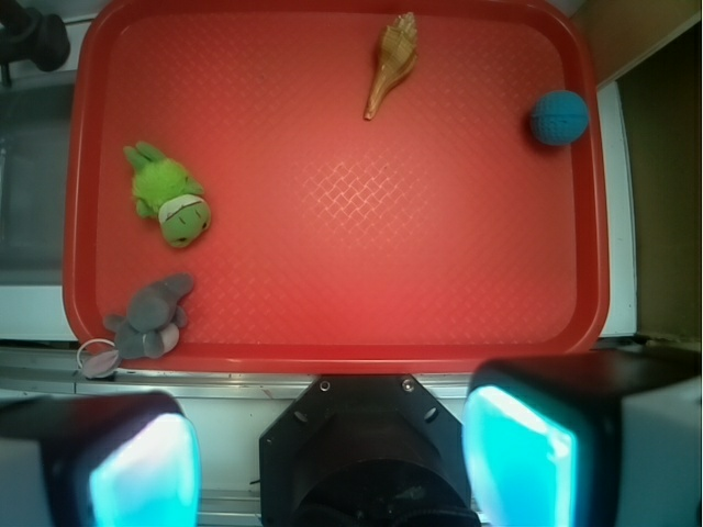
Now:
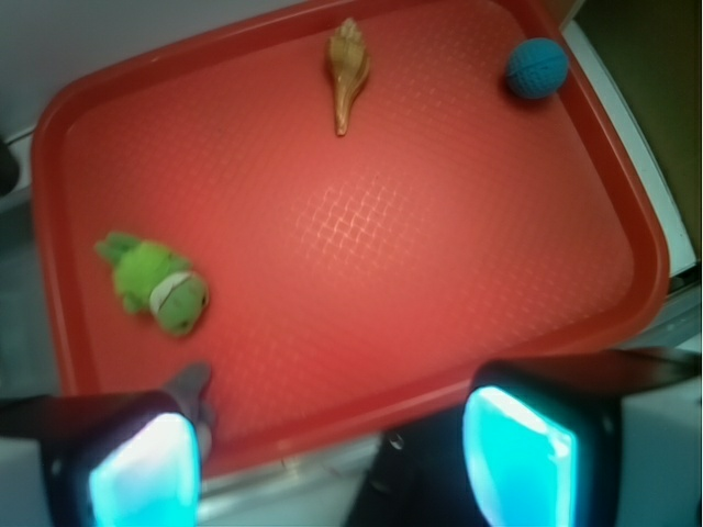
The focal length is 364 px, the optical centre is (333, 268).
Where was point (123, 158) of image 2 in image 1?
[168, 73]
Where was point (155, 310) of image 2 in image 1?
[161, 220]
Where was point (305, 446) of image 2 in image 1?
[252, 368]
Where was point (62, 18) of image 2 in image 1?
out of view
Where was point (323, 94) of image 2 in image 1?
[364, 76]
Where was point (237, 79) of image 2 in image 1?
[293, 34]
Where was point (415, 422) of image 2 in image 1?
[346, 378]
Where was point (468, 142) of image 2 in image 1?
[475, 162]
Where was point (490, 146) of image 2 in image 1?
[492, 173]
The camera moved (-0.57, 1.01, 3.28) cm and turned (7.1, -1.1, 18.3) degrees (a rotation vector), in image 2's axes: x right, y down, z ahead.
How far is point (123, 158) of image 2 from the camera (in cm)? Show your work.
In image 1: (168, 73)
Lens distortion: too large to triangulate
Estimated depth ≈ 25.6 cm
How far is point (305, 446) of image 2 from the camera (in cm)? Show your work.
In image 1: (252, 368)
Lens distortion: small
Corrected for the turn = (252, 368) rotated by (-7.1, 1.1, -18.3) degrees = (300, 438)
Disparity in y = 438 − 446 = -8 px, too small to triangulate
Estimated depth ≈ 20.6 cm
